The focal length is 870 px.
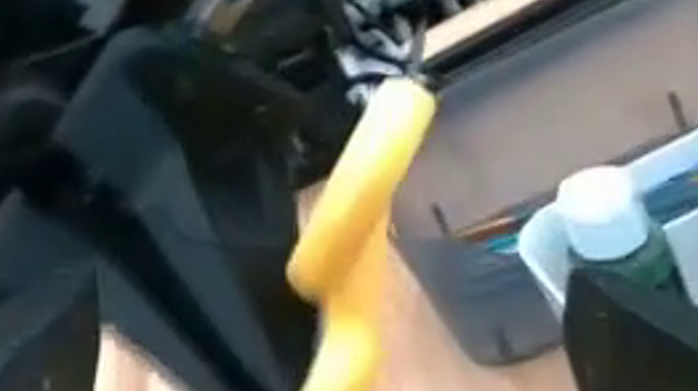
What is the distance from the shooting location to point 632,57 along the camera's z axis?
0.485 m

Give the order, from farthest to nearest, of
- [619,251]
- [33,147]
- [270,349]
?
[619,251]
[33,147]
[270,349]

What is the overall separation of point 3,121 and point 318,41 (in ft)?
1.467

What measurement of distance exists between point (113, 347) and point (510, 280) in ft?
1.023

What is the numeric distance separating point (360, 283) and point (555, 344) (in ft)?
0.919

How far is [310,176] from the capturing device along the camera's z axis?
66.1 cm

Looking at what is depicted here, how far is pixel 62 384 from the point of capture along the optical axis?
0.293 ft

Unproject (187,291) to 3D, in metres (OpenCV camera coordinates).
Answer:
(-0.032, 0.019, 0.170)

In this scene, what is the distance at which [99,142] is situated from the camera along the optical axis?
0.174 metres

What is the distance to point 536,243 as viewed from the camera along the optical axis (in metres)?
0.338

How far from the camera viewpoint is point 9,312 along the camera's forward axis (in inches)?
3.46

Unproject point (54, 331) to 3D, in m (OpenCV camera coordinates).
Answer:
(-0.030, 0.014, 0.086)

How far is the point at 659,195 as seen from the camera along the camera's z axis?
35.5cm

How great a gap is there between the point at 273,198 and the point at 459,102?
31.0cm

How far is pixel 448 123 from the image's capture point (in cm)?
48.7

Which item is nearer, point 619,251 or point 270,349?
point 270,349

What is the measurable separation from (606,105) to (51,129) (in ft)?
1.221

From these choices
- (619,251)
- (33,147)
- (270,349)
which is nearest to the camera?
(270,349)

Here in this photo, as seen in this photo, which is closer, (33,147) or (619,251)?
(33,147)

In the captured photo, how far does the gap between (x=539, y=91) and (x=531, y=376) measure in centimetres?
16.6

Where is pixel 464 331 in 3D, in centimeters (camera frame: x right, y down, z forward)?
(5.1, 6.1, 40.6)

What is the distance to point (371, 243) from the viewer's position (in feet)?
0.472
